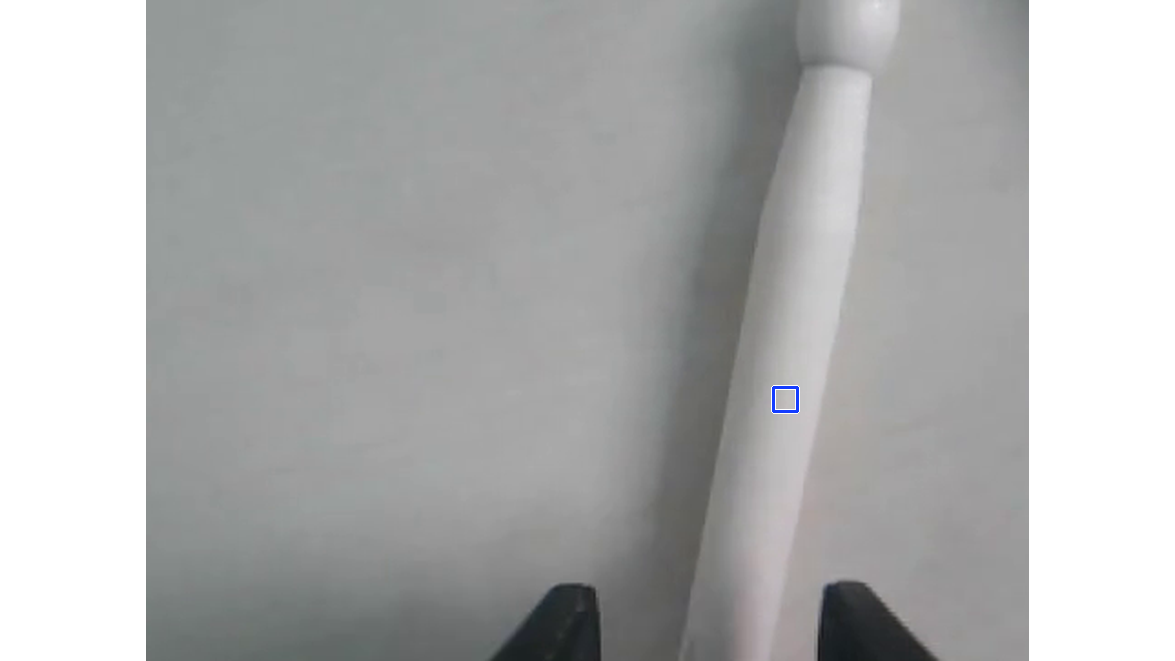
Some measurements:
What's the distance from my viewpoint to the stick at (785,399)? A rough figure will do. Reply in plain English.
14 centimeters, roughly.

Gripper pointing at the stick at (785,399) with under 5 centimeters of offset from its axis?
Yes.

